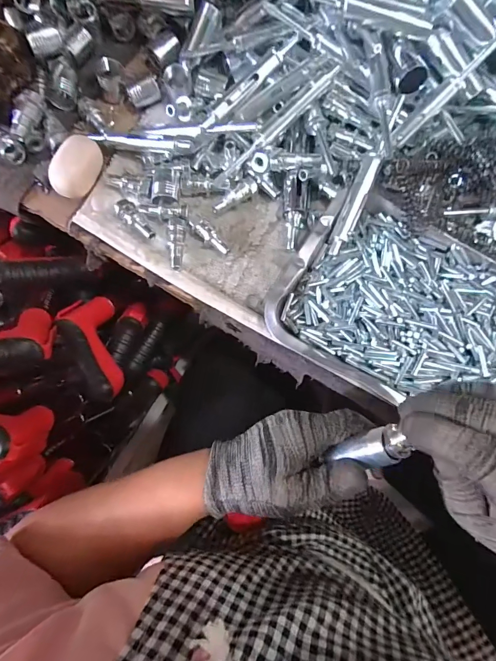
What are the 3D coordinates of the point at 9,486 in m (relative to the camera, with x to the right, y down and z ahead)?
(-0.250, 0.163, 0.386)

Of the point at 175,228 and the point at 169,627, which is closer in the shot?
the point at 169,627

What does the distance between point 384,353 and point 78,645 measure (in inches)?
11.59

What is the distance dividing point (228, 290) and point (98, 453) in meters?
0.322

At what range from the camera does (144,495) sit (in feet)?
1.024

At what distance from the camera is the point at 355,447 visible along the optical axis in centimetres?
26.8

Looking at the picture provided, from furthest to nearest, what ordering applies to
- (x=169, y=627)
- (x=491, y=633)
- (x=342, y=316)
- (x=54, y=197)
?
(x=491, y=633) > (x=54, y=197) > (x=342, y=316) > (x=169, y=627)

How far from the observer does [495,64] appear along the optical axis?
0.354 metres

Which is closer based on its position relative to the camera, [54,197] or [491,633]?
[54,197]

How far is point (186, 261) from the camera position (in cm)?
38.6

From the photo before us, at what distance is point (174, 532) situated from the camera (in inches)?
12.03

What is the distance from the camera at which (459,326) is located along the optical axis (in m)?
0.334

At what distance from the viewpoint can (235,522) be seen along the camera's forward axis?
446 mm

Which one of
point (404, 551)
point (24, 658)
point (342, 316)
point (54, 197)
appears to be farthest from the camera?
point (404, 551)

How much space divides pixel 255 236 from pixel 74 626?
342 mm

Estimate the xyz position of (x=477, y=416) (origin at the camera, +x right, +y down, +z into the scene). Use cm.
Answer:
(12.1, 4.5, 19.4)

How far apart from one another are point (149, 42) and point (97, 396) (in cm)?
41.2

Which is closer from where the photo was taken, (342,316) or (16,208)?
(342,316)

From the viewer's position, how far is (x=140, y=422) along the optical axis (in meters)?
0.594

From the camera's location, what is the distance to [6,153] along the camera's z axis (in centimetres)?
38.7

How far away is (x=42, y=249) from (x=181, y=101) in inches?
9.86

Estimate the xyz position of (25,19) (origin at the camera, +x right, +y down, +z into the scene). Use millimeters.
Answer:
(-242, -338, 401)

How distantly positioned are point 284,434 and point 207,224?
8.75 inches
